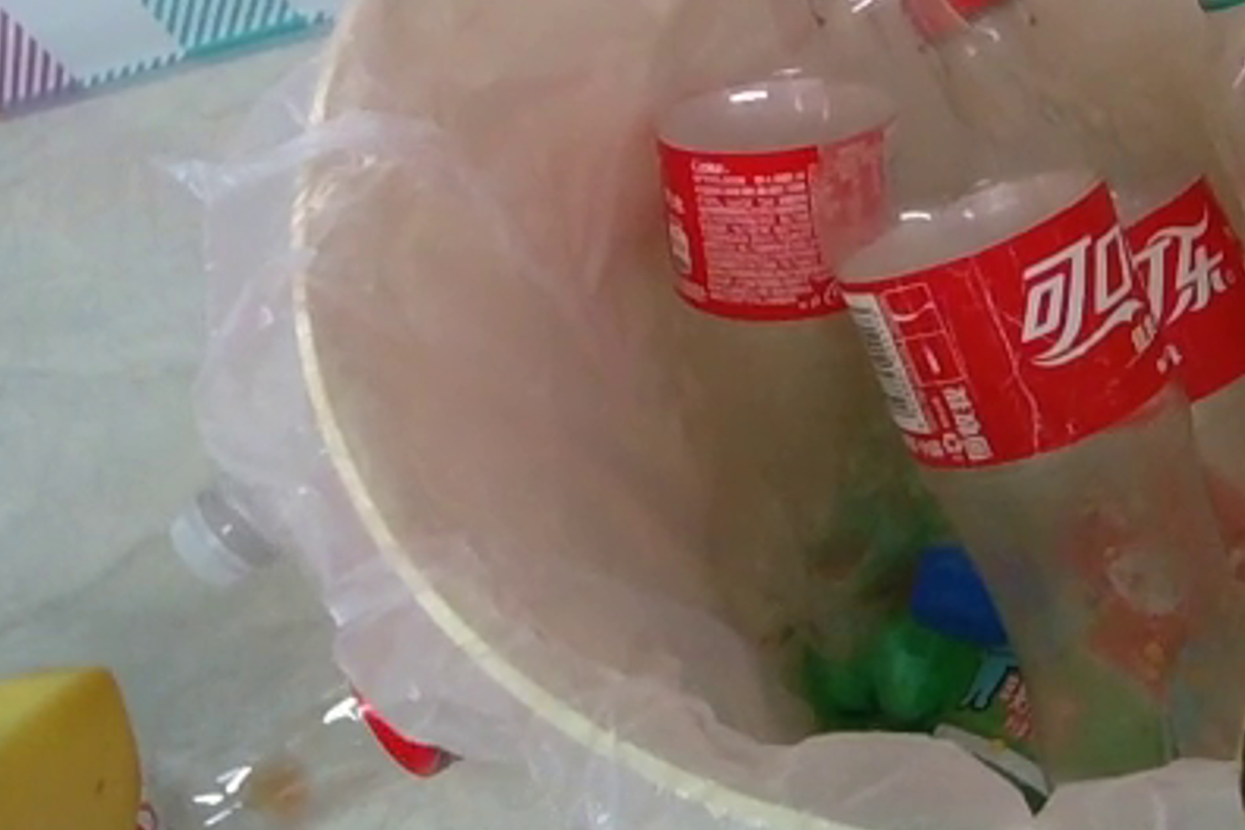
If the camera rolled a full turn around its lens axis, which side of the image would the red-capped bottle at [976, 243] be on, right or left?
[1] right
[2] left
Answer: 1
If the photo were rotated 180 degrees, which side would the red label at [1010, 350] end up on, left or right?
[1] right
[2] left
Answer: 2
